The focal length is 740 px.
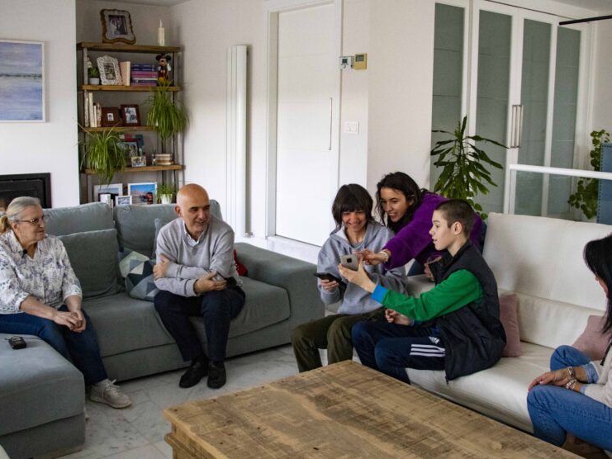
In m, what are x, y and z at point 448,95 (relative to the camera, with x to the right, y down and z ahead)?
(1.15, -1.09, 5.99)

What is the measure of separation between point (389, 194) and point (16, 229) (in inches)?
70.1

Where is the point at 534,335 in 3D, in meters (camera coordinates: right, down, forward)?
(1.03, 0.48, 3.31)

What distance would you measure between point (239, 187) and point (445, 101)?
6.92 ft

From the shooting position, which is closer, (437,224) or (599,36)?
(437,224)

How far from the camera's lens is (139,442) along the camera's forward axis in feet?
10.6

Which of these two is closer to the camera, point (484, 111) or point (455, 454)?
point (455, 454)

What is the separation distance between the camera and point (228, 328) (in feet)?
13.0

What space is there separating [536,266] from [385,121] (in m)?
2.30

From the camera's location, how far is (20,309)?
3.50m

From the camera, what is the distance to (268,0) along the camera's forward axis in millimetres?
6407

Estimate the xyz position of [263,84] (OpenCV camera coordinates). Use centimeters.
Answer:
(-38, -128, 658)

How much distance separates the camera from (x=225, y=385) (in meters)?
3.88

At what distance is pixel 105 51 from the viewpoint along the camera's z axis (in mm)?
7677

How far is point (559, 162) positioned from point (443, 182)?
2293mm

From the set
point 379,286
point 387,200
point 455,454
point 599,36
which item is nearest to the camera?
point 455,454

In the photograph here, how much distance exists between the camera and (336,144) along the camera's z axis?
18.7 feet

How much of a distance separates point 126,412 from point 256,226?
11.5 ft

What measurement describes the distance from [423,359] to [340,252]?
2.37 ft

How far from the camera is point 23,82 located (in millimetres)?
6702

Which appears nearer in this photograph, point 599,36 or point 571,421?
point 571,421

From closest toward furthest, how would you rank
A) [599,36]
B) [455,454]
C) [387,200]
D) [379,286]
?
[455,454] → [379,286] → [387,200] → [599,36]

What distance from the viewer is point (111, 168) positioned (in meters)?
7.26
